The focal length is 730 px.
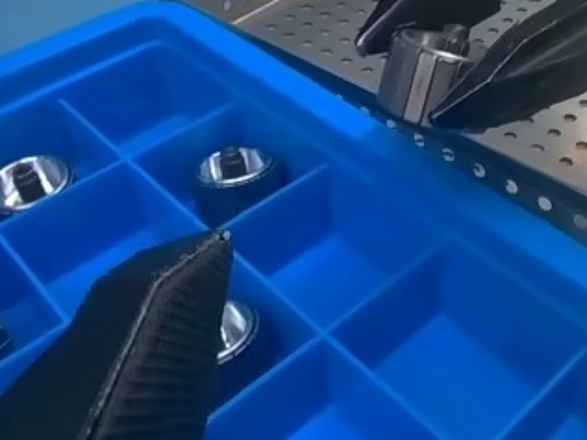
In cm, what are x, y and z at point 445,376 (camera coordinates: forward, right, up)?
(22.5, 4.8, -4.9)

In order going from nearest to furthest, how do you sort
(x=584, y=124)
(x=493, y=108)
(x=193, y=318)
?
(x=193, y=318)
(x=493, y=108)
(x=584, y=124)

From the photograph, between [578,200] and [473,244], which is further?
[578,200]

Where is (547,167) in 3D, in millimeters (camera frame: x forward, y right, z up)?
(310, 112, 23)

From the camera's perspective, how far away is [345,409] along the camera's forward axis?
21.5cm

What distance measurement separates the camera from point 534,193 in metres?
0.270

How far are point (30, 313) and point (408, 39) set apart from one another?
0.154 m

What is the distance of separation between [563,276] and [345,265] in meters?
0.090

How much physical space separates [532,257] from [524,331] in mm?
27

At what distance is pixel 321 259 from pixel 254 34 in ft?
0.635

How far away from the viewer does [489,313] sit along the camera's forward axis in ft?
0.727

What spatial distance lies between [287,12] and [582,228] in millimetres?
238

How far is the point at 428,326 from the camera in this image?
0.239 metres

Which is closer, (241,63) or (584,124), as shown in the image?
(241,63)

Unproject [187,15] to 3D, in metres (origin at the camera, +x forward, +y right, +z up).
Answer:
(0.312, -0.044, 0.087)

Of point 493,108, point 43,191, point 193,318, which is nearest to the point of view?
point 193,318

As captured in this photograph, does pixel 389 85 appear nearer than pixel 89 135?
Yes

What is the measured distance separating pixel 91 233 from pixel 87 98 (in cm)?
6.5

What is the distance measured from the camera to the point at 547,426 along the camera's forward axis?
20.0cm

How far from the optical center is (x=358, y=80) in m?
0.370

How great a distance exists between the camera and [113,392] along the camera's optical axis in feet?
0.221

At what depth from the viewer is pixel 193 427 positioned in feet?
0.285

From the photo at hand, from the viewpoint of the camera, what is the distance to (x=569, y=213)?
26.2 cm
